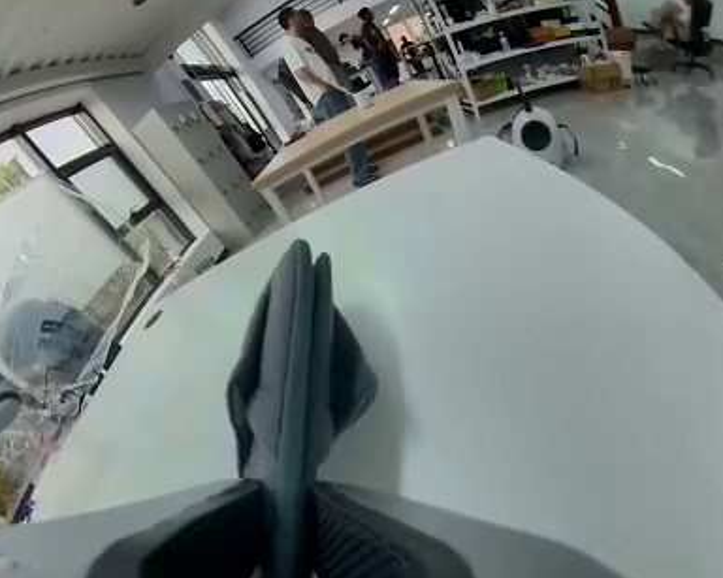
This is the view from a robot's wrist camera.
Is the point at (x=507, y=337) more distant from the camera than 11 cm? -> yes
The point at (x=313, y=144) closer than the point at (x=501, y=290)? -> no
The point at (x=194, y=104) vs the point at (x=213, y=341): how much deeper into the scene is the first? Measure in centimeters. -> 254.6 cm
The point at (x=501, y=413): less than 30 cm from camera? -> yes
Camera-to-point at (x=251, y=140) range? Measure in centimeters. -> 409.6 cm
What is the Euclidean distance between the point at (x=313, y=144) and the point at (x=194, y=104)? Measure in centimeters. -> 276.7 cm
